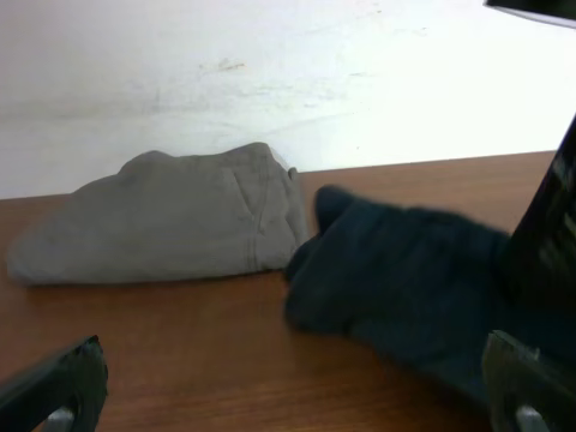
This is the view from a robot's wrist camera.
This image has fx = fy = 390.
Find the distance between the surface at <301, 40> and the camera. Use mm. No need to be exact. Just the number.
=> 546
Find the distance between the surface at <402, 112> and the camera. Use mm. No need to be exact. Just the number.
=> 600
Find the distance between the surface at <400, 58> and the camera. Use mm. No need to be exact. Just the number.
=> 564
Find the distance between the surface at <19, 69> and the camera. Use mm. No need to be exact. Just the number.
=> 544
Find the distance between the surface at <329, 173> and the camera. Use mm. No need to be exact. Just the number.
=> 623
